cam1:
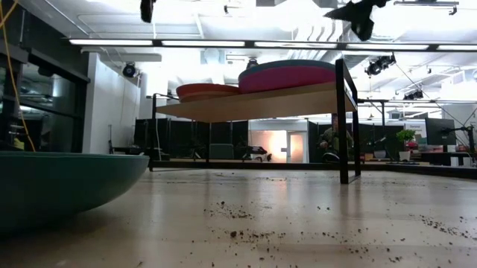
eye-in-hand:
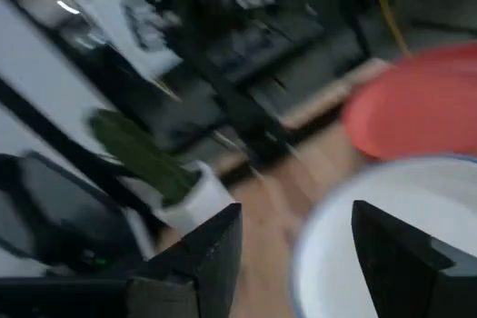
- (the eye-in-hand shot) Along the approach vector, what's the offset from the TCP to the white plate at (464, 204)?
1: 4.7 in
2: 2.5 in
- 1
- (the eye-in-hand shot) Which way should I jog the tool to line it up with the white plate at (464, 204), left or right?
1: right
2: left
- 1
